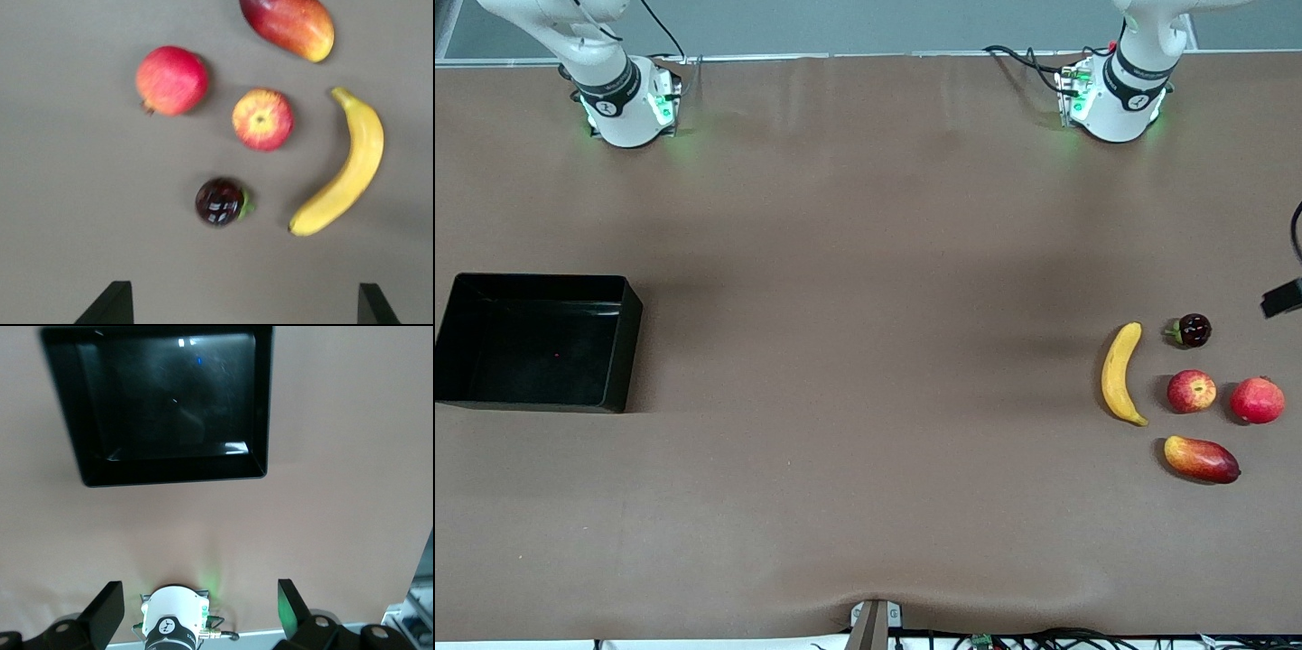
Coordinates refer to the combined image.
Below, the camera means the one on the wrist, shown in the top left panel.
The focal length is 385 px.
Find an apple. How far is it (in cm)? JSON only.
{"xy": [263, 120], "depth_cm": 42.0}
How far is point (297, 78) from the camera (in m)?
0.47
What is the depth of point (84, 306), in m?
0.56
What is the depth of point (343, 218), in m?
0.51
